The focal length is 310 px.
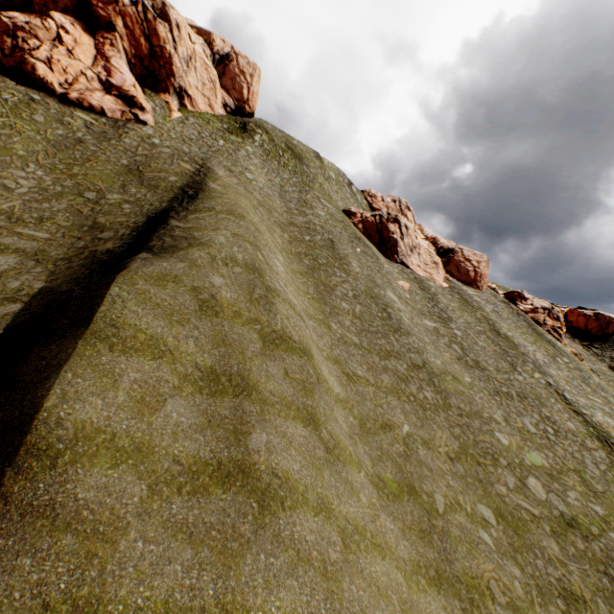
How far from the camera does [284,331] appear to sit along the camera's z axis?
15.4m

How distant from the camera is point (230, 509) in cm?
861

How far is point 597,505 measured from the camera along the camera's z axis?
20281 millimetres

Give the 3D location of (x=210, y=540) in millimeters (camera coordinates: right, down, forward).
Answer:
(-2470, 5983, 7863)

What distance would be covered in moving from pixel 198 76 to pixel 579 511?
60.7 m

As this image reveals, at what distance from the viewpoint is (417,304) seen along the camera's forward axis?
114 feet

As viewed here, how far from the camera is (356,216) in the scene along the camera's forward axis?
46094 mm

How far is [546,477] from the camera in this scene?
20672 mm

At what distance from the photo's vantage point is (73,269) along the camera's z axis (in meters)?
16.2

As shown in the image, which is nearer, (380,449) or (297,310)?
(380,449)

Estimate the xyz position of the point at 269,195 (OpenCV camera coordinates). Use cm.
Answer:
(-445, -1312, 3603)

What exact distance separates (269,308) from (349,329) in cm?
966

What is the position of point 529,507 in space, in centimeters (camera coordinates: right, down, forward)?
(1317, 1186, 1820)

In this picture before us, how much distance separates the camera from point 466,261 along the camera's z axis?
48.5 m

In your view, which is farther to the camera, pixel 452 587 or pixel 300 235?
pixel 300 235

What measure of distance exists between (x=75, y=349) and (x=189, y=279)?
5.32 meters

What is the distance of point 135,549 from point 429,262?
45.9 m

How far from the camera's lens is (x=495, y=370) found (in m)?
29.5

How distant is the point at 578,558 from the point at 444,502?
866cm

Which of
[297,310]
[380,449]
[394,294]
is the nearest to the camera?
[380,449]

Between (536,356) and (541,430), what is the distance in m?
12.9

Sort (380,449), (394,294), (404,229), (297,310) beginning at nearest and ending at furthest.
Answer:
(380,449) → (297,310) → (394,294) → (404,229)

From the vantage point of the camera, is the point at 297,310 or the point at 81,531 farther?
the point at 297,310
